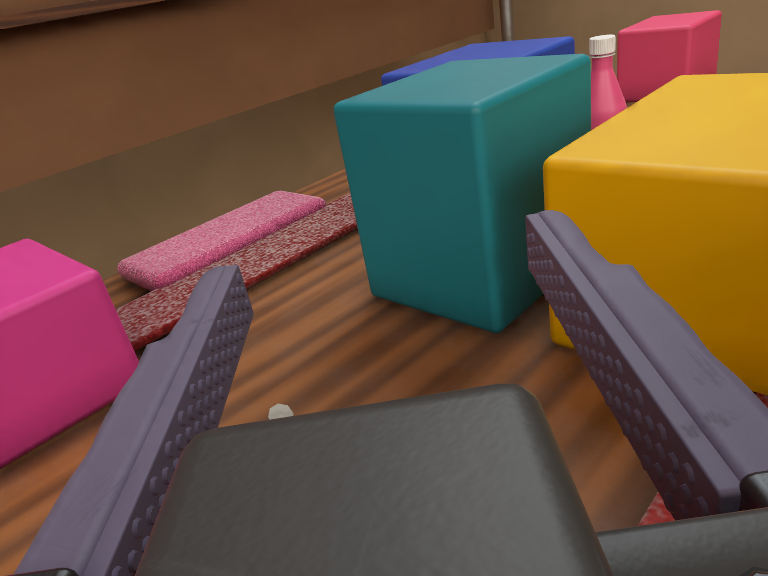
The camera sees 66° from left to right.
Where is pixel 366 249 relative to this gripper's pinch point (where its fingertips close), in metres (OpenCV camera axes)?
(-0.017, -0.031, 0.409)

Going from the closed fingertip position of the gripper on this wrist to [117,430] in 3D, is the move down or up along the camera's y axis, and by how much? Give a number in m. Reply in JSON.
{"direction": "down", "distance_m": 0.032}

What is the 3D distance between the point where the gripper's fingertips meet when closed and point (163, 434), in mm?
82

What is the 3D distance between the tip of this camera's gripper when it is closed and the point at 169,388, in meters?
0.07

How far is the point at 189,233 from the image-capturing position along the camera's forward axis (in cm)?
80.3

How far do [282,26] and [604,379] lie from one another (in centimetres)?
194.0

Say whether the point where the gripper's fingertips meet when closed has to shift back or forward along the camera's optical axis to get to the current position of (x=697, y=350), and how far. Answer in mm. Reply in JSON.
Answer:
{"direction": "back", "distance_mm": 70}

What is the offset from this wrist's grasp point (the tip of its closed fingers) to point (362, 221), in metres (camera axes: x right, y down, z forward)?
(-0.021, -0.057, 0.394)

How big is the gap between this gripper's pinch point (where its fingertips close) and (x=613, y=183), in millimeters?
269

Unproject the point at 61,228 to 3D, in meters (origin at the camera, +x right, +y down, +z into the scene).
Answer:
(-1.343, -0.248, 2.446)

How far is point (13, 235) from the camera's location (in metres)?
2.32

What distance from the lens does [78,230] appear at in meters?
2.50

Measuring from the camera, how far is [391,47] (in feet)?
7.15

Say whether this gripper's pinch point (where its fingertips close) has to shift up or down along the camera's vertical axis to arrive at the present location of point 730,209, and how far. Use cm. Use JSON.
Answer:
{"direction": "up", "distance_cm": 3.9}

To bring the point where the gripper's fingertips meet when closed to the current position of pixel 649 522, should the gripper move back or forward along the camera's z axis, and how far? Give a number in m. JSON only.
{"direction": "forward", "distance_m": 0.143}

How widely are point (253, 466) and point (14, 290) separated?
0.52 metres

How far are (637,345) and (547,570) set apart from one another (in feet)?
0.26

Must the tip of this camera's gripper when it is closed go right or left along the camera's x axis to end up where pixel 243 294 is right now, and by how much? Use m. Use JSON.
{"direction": "left", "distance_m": 0.040}

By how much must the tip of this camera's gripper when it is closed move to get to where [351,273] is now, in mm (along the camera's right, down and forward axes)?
(-37, -10, 503)

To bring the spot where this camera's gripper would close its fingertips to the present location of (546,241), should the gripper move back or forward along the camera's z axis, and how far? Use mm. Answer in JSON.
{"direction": "back", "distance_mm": 23}
